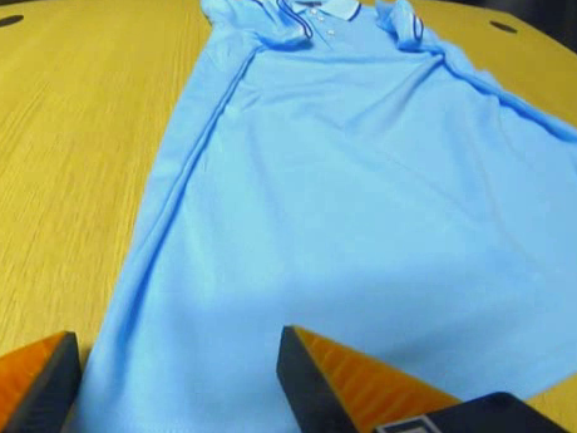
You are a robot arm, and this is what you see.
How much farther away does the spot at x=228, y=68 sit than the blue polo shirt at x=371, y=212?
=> 9.2 cm.
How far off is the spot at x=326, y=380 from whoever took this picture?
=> 11.5 cm.
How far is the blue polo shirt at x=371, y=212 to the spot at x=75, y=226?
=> 15.4 cm.
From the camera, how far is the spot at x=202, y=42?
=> 35.6 cm.
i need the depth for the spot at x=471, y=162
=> 25.9 cm.
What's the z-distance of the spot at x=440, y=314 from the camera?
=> 17.2 cm.
